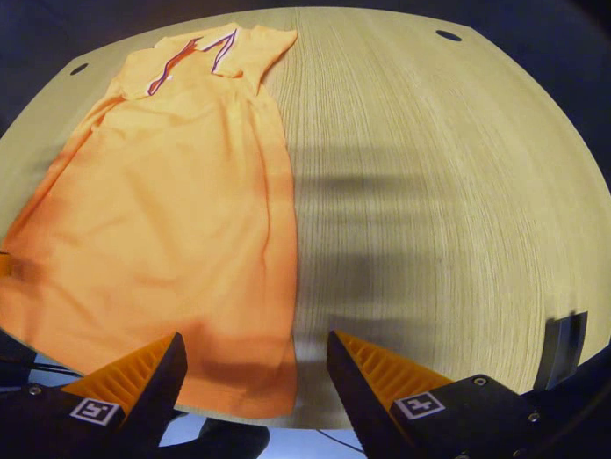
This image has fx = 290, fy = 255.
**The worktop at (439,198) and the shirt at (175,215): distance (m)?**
Straight line: 0.21 m.

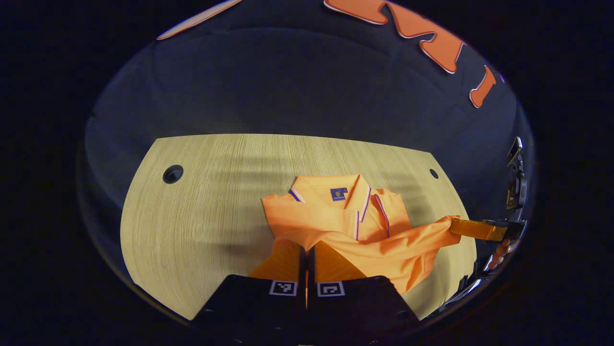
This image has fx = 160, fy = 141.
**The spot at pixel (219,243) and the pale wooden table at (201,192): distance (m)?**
Straight line: 0.12 m.

